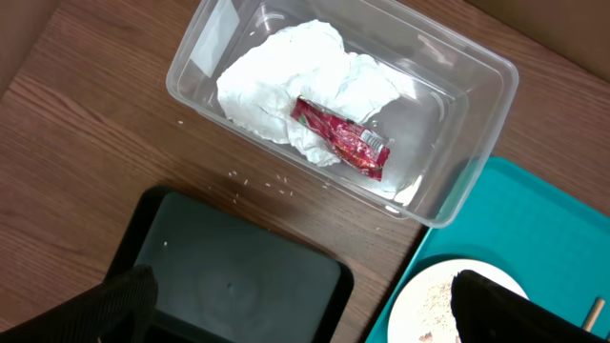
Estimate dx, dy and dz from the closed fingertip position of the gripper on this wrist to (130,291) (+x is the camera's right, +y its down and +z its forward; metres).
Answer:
(-0.046, -0.002, -0.014)

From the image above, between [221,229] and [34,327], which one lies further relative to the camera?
[221,229]

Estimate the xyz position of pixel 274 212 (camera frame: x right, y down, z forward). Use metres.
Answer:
(-0.043, 0.052, 0.403)

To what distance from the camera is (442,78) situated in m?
0.392

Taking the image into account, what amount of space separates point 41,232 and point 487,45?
63.9 centimetres

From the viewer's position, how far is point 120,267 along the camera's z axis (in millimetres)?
382

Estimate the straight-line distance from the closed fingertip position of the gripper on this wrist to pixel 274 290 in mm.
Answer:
326

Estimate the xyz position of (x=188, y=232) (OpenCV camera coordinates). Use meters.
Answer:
(-0.153, 0.076, 0.397)

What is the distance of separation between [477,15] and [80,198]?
1.909 feet

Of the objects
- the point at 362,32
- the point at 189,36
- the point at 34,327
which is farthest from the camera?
the point at 362,32

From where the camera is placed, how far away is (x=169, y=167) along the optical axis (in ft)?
1.317

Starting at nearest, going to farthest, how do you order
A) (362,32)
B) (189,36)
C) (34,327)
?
(34,327), (189,36), (362,32)

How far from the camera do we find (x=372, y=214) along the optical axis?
40.6cm

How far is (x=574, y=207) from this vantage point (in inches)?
16.00

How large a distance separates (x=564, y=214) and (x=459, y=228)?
14.5 cm

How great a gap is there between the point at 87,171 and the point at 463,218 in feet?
1.629

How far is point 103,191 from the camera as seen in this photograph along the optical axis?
0.399 meters

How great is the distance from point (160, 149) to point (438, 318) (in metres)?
0.420

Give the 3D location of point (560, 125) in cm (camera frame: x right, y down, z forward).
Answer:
(34.4, -6.5, 41.6)

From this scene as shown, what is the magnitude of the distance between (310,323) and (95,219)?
1.011 ft

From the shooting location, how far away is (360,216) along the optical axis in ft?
1.331

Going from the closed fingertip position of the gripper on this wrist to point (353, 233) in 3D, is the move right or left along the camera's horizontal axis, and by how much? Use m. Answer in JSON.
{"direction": "right", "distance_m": 0.061}

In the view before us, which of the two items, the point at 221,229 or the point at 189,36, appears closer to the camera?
the point at 189,36

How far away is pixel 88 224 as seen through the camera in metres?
0.397

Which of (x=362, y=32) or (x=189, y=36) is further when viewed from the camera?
(x=362, y=32)

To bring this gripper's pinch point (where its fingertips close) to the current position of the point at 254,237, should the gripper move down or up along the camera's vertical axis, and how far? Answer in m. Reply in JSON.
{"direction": "down", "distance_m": 0.050}

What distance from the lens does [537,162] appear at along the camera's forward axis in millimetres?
414
